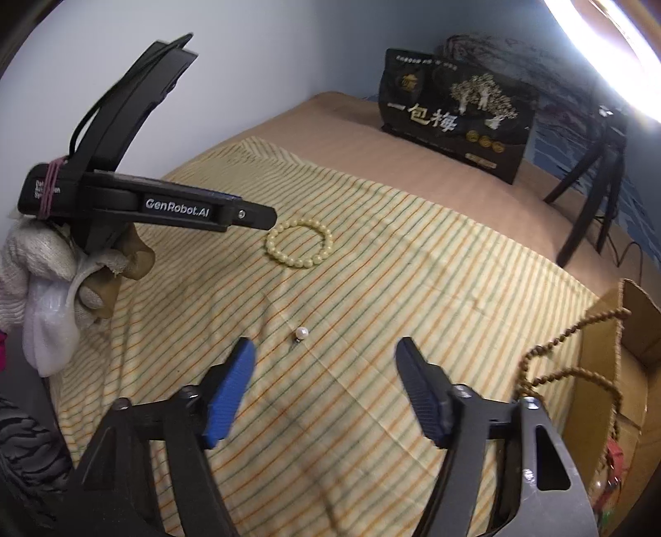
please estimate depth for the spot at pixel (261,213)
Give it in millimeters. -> 176
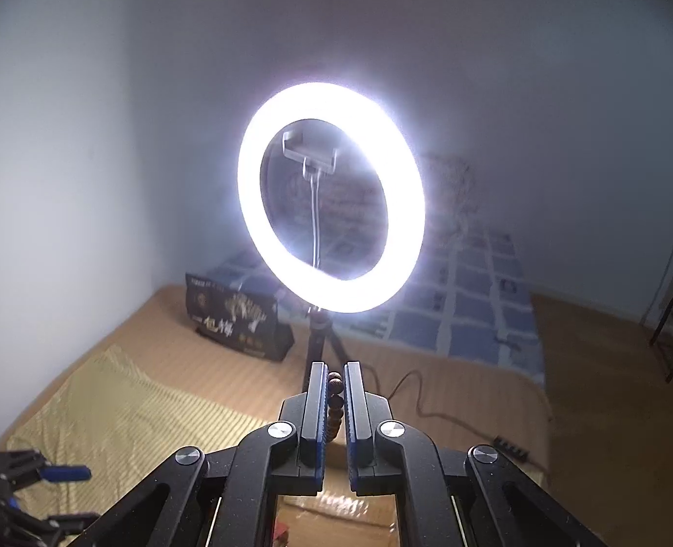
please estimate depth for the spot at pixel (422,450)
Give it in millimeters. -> 66
